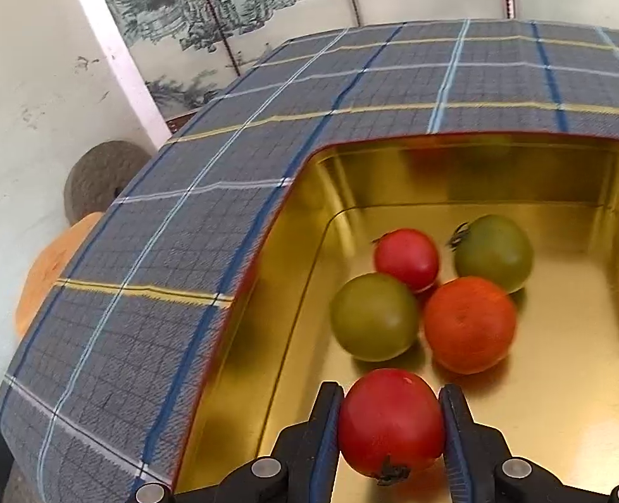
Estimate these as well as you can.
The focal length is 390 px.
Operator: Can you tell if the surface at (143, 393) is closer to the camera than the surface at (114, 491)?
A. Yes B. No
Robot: B
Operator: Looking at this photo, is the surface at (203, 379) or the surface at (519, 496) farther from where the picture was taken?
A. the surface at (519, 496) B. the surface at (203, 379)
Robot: B
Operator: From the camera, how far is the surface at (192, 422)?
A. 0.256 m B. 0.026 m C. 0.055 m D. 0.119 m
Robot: D
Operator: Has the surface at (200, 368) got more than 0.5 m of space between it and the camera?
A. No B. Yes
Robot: A
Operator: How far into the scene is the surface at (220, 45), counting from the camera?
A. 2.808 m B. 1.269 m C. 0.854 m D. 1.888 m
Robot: B
